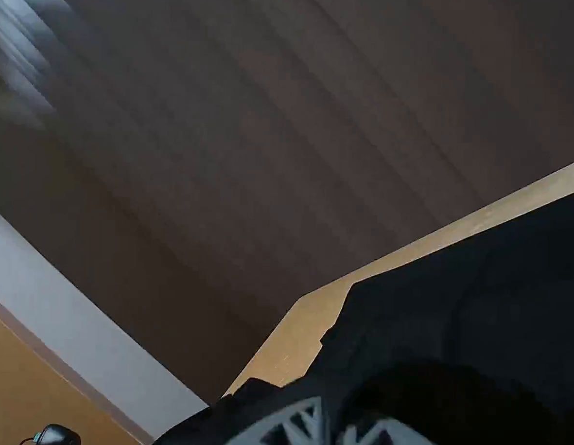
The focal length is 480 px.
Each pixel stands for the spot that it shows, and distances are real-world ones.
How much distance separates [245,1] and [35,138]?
5.779 feet

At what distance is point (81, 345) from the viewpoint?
159.0 cm

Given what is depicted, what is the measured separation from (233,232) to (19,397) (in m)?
1.09

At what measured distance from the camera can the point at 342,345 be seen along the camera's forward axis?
0.54 m

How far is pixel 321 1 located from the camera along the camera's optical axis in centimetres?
114.9

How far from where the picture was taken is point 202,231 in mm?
2223

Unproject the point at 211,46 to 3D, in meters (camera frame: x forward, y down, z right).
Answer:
(1.446, -0.525, -0.229)

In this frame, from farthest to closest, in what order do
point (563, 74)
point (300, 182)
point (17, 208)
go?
point (17, 208) → point (300, 182) → point (563, 74)

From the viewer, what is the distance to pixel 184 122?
5.805 feet

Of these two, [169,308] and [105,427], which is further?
[169,308]

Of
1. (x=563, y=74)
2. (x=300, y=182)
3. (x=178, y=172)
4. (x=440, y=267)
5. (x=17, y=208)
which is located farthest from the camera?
(x=17, y=208)

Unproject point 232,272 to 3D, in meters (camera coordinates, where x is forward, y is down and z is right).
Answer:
(2.305, 0.236, -0.272)

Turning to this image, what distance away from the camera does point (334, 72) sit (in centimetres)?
124.6

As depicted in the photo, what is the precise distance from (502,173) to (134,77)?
1.33 meters

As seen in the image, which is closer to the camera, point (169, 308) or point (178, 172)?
point (178, 172)

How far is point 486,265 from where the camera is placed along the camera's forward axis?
41.4 cm

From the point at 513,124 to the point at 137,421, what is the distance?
4.839ft

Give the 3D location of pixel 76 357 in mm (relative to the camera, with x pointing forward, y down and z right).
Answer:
(1567, 444, -716)

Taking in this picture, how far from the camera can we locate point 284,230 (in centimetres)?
181.2

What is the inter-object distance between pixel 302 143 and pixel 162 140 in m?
0.72

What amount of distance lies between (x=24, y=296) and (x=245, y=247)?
874 millimetres

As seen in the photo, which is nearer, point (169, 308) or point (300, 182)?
point (300, 182)

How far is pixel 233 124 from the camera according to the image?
63.24 inches
